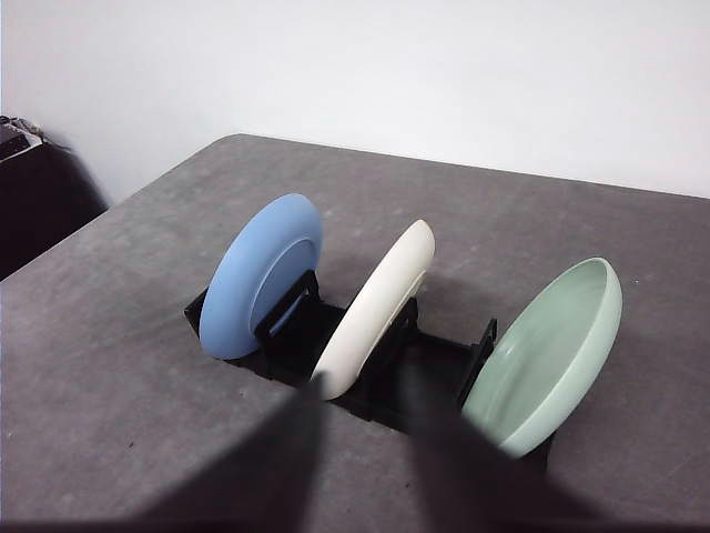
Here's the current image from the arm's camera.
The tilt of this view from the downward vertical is 51°.
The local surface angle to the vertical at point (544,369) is 34°.
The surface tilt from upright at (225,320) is 7°.
